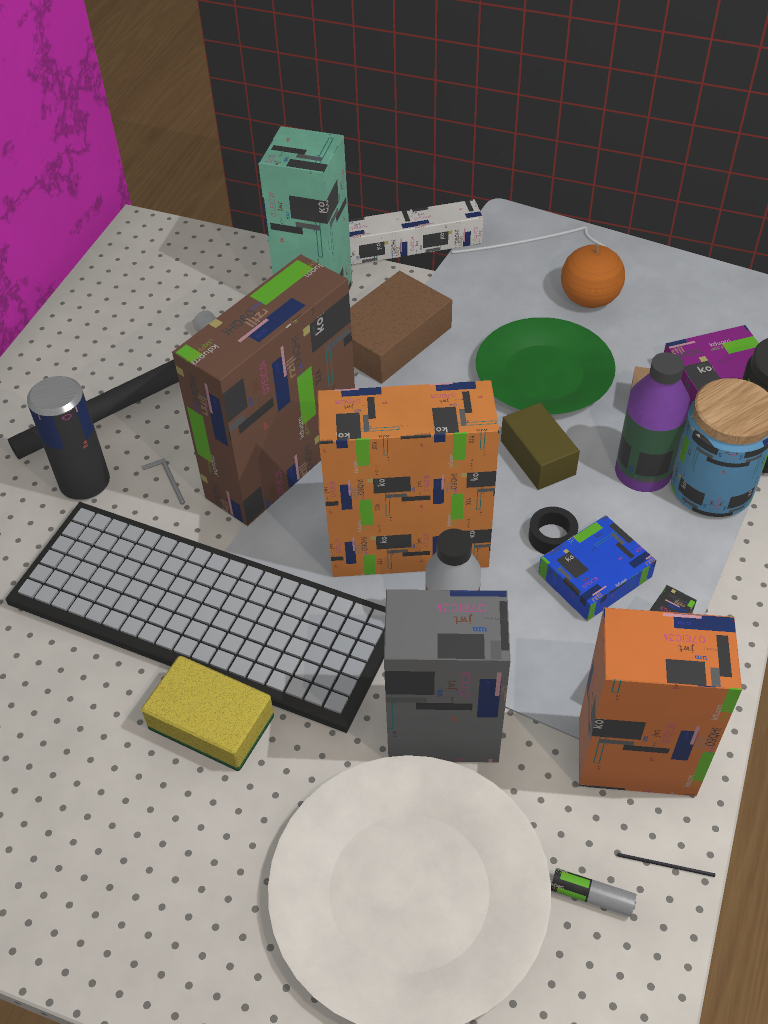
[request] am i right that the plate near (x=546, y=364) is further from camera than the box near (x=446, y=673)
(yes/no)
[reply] Yes.
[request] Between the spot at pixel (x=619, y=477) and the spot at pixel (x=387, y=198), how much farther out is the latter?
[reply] 21.4 inches.
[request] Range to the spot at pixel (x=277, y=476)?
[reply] 45.6 inches.
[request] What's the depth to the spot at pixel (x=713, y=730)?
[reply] 34.6 inches.
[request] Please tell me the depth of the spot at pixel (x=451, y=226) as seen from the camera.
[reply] 55.2 inches.
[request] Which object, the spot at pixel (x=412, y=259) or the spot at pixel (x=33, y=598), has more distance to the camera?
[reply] The spot at pixel (x=412, y=259).
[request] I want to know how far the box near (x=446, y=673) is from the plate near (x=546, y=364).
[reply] 20.5 inches.
